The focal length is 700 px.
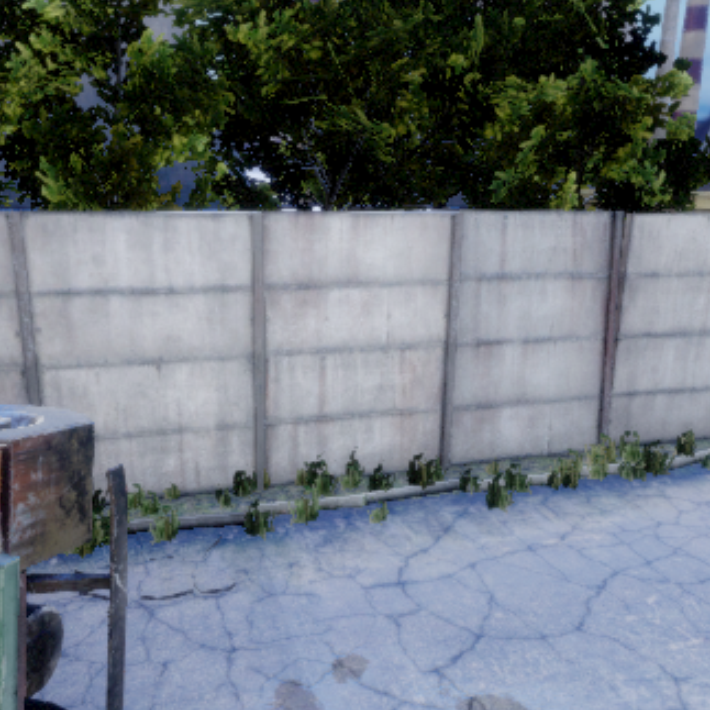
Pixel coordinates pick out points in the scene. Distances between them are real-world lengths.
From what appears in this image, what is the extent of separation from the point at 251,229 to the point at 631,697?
641 centimetres

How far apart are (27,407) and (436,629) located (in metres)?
4.30

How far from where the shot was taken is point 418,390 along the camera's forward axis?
1010cm

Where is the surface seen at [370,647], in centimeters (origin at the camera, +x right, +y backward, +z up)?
(14, -647, -271)

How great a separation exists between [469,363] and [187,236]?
14.5 ft

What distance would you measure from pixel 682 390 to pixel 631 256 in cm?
255

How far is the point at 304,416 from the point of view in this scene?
9663 mm

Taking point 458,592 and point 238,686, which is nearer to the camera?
point 238,686

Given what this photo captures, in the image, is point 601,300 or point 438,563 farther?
point 601,300

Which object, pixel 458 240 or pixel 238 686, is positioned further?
pixel 458 240

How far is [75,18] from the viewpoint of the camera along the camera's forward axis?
30.9 feet

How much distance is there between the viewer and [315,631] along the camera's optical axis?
667 centimetres

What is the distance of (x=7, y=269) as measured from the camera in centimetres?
812

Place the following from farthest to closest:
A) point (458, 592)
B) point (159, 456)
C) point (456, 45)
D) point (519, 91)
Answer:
point (456, 45) > point (519, 91) > point (159, 456) > point (458, 592)

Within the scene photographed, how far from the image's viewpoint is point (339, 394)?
9.74m

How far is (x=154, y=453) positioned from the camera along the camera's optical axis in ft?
30.0

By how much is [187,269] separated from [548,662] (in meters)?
5.88

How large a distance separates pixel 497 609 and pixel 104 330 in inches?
218

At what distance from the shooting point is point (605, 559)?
26.5 ft

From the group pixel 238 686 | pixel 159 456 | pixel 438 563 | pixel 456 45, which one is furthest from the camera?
pixel 456 45

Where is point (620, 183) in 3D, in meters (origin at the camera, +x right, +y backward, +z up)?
(4.88, -13.01, 3.14)

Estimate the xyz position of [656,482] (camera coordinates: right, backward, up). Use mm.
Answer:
(4356, -10197, -1855)

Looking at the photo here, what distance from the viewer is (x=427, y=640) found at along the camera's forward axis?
6580 millimetres
